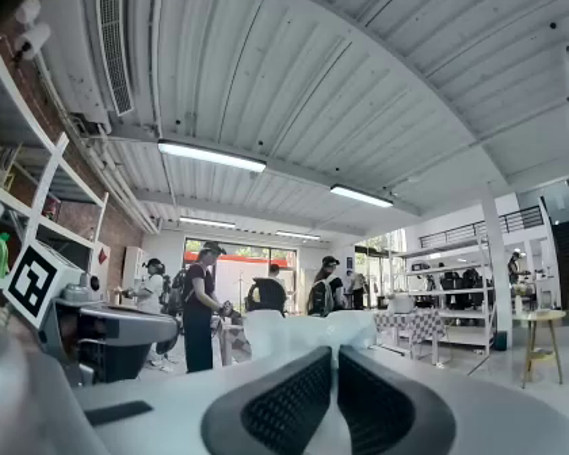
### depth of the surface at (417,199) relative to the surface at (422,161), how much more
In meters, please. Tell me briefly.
Depth difference is 1.00 meters.

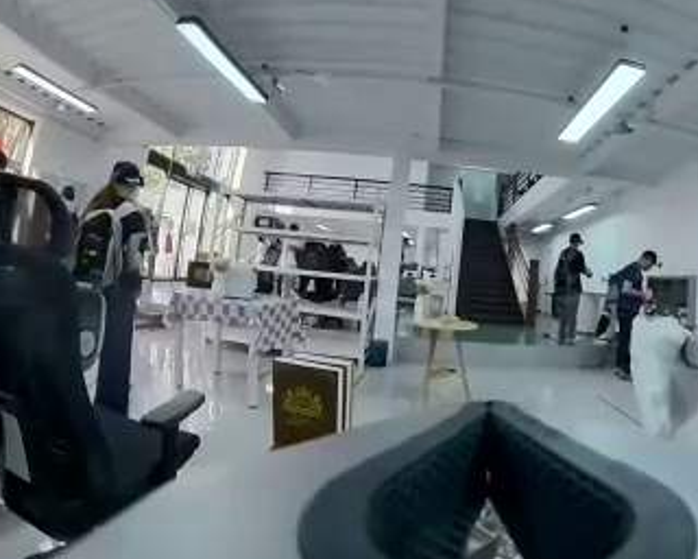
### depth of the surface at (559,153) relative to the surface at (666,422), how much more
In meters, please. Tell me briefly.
Depth difference is 3.19 meters.

